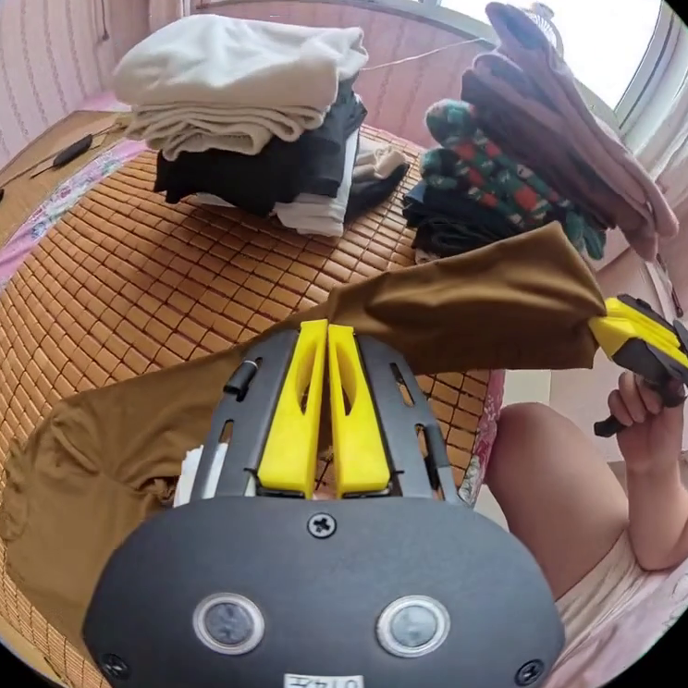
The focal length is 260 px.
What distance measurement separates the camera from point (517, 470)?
0.286 m

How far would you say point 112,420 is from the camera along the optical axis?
222 millimetres

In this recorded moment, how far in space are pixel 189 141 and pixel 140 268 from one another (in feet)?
0.628

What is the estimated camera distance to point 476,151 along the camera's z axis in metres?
0.232

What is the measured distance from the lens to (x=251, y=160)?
235mm

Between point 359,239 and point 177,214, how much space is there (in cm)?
29.8

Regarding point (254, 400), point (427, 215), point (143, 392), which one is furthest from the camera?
point (427, 215)

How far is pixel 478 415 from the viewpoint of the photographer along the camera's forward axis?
0.311m

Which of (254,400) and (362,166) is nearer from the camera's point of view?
(254,400)

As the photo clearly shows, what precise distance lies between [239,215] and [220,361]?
230 mm

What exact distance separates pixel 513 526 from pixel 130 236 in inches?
28.02

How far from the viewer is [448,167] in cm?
25.9

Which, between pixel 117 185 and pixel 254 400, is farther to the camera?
pixel 117 185

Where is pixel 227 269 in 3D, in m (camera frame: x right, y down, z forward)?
(-0.152, -0.096, 0.310)

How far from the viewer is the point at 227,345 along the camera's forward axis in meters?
0.276

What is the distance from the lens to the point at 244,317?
29.1 cm

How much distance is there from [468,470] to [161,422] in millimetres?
356

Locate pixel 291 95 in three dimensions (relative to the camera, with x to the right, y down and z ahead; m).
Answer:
(-0.049, -0.239, 0.177)

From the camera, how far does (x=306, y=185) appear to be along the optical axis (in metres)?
0.282

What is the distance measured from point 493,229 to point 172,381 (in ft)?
1.374

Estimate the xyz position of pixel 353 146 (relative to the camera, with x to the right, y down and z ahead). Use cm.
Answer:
(1.8, -30.3, 33.1)

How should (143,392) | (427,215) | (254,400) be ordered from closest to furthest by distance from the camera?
(254,400) < (143,392) < (427,215)
